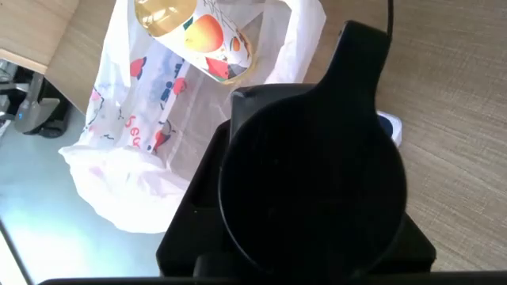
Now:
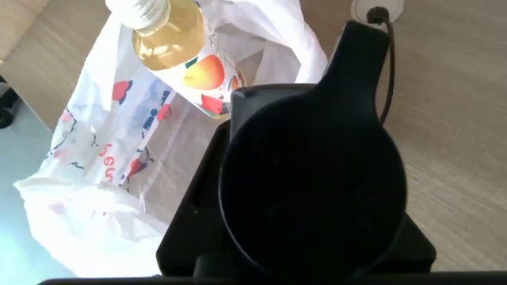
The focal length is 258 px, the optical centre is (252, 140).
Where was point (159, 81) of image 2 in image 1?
[169, 53]
